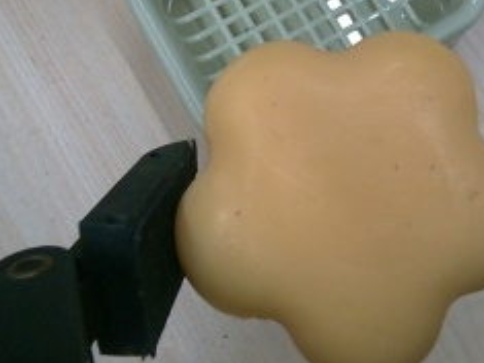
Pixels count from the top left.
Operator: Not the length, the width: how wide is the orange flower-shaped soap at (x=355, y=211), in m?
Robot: Approximately 0.058m.
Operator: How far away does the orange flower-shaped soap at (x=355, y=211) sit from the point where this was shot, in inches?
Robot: Approximately 2.8in.
